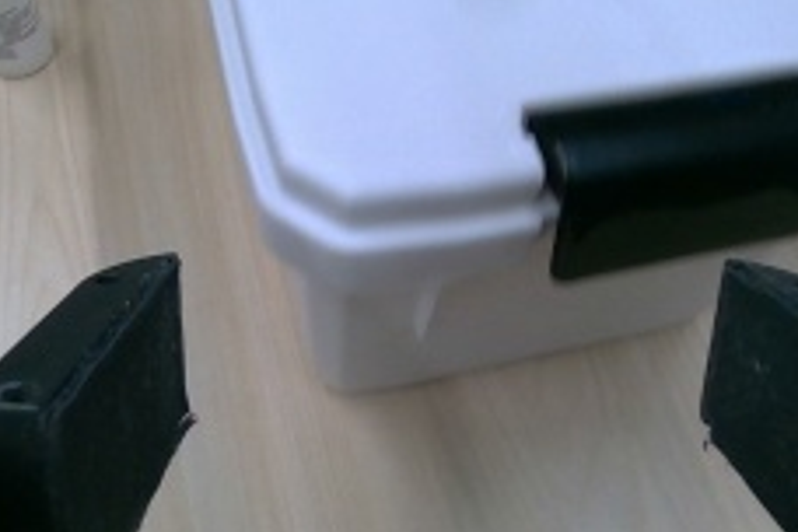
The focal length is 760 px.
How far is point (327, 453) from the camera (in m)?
0.265
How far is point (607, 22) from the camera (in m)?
0.172
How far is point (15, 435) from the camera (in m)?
0.064
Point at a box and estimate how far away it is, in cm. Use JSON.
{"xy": [547, 113], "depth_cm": 15.7}
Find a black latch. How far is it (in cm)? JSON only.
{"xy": [687, 173], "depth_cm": 15.7}
